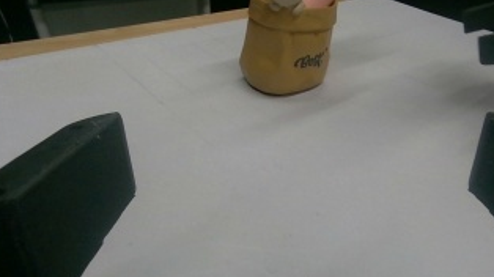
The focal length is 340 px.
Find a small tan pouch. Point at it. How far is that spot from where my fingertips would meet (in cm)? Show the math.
Where the fingertips would meet: pixel (300, 132), depth ≈ 10.8 cm
Small tan pouch: pixel (283, 62), depth ≈ 29.1 cm
Ahead = object depth − fingertip depth = 29.1 − 10.8 = 18.3 cm
Right of the fingertips ≈ -0.6 cm
Down from the fingertips ≈ -6.8 cm
Total distance = √(ahead² + right² + down²) = √(18.3² + (-0.6)² + (-6.8)²) = 19.5 cm
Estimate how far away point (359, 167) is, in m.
0.240
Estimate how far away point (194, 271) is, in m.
0.165
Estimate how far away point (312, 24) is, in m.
0.282
